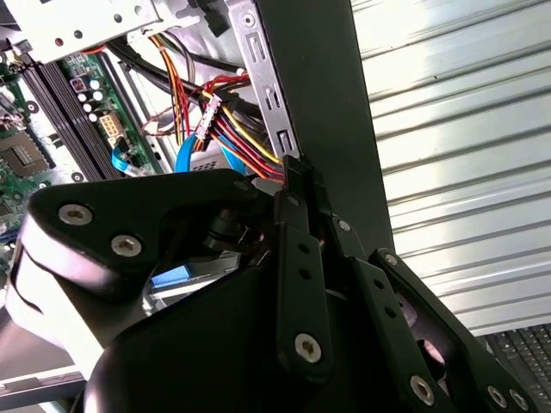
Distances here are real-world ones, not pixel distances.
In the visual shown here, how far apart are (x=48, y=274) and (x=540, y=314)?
0.586 m

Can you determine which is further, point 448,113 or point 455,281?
point 455,281

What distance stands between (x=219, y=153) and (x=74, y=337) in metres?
0.280

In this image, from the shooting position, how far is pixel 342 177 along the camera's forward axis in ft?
0.564

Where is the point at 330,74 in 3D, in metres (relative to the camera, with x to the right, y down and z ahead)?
(0.024, -0.056, 0.146)

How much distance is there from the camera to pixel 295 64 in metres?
0.145

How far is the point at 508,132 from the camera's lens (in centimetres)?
33.8

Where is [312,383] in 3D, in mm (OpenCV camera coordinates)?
(7, 32, 60)

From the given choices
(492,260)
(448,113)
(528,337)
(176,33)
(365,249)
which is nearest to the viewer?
(365,249)

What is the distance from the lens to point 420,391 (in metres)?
0.067

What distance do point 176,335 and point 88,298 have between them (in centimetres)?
2.3

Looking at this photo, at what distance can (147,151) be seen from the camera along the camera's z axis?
1.106ft

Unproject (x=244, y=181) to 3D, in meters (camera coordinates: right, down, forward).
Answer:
(-0.011, -0.008, 0.119)

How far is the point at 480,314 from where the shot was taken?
46.4cm

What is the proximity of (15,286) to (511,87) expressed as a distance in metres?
0.392

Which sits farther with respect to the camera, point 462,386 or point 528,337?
point 528,337

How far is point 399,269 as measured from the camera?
0.115 m

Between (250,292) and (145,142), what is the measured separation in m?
0.292

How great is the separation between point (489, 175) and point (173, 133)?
1.093 ft

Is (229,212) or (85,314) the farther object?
(229,212)

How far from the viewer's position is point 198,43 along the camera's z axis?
0.974 ft

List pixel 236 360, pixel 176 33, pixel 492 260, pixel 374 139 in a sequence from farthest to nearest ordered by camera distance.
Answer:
pixel 492 260 > pixel 176 33 > pixel 374 139 > pixel 236 360

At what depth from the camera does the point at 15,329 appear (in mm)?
363
